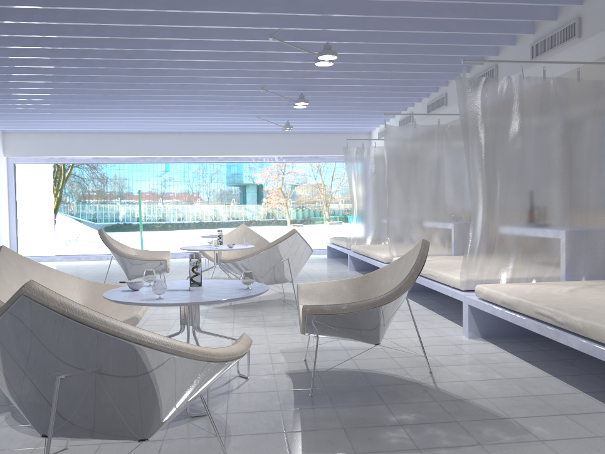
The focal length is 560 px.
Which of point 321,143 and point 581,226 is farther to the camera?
point 321,143

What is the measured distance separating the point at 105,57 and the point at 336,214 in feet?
26.4

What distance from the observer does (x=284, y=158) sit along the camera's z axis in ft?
36.6

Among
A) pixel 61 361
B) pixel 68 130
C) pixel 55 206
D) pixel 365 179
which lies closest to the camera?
pixel 61 361

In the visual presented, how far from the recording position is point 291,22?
467 cm

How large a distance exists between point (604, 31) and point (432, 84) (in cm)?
307

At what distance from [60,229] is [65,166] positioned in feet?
4.54

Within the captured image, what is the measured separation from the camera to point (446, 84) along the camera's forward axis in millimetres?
6990

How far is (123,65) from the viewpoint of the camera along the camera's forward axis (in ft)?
19.3

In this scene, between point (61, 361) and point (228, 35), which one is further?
point (228, 35)

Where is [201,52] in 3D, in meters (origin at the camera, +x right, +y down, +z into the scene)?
(-1.02, -1.76, 5.63)

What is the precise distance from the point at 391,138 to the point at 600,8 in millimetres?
2505

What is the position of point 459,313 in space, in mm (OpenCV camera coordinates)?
(1387, 760, 4879)

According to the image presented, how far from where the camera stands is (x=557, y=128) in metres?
4.00

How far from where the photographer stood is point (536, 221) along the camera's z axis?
4035 mm

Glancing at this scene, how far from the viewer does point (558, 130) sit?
3996 mm

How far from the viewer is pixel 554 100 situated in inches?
157

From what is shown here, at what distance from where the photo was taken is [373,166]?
8.33 metres

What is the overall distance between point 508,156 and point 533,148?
20cm

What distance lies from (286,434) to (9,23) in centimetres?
431

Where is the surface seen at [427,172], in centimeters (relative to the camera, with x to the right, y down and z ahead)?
(140, -61, 621)

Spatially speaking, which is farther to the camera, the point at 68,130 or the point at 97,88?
the point at 68,130

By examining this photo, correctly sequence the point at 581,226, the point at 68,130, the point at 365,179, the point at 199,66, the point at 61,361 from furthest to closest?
the point at 68,130
the point at 365,179
the point at 199,66
the point at 581,226
the point at 61,361
